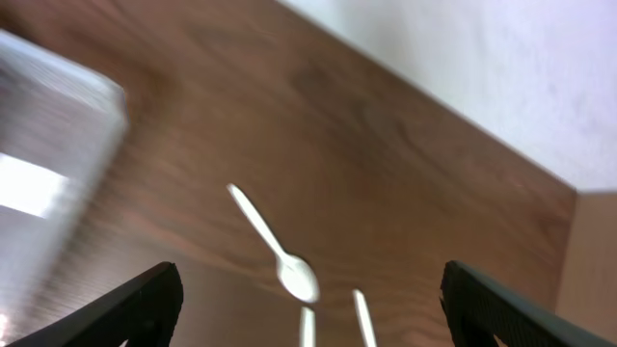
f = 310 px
how much distance between gripper fingers and the spoon at (296, 276)
A) 50.1 cm
B) 82.6 cm
C) 136.1 cm
D) 30.4 cm
Answer: D
